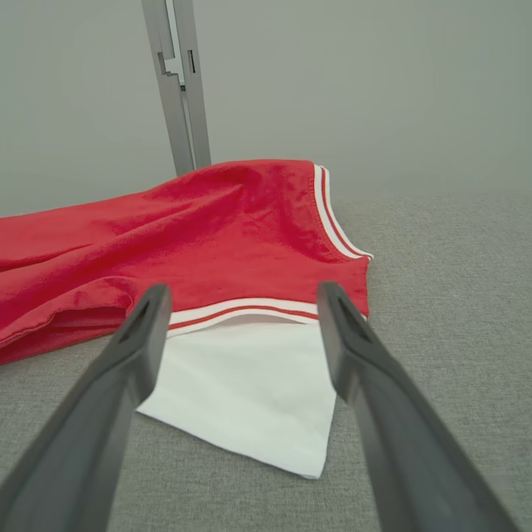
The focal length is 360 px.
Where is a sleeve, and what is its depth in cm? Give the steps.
Pixel: (244, 391)
Endpoints: (226, 450), (273, 316)
Apparent size = sqrt((273 - 226)**2 + (450 - 316)**2) = 142 px
True size ~ 9.0 cm
Distance from the camera = focal length * true size / apparent size = 360 * 9.0 / 142 = 22.8 cm
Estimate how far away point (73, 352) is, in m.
0.264
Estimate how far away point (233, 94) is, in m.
0.650
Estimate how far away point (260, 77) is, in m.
0.632
